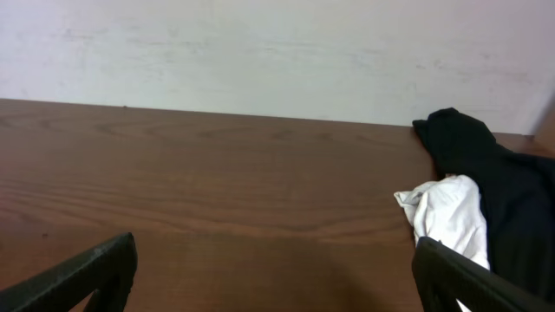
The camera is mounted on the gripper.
How far away from the fingertips is the dark cloth located at (513, 176)? Use cm. Answer in a sentence.

Measured from the fingertips, the dark cloth located at (513, 176) is 41.7 centimetres away.

